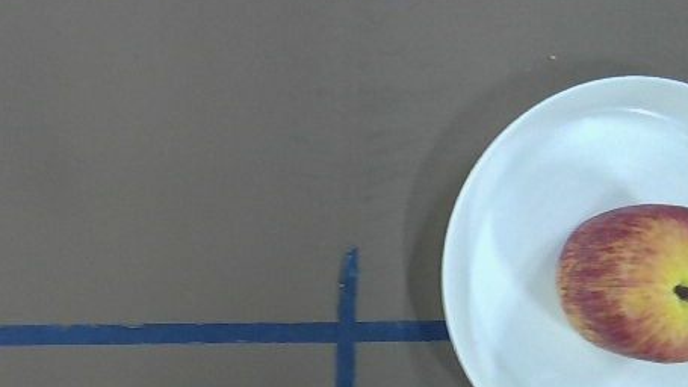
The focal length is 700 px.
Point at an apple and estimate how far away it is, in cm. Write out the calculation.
Position in the image: (652, 277)
Edges: (652, 204), (652, 360)
Size in pixels = 360 − 204 = 156 px
Actual size ≈ 6.7 cm
Depth = focal length × actual size ÷ size in pixels = 700 × 6.7 ÷ 156 = 30.1 cm
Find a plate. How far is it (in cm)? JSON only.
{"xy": [616, 141], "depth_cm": 32.7}
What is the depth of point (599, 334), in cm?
31.0
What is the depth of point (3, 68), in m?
0.316
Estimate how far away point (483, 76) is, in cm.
32.8
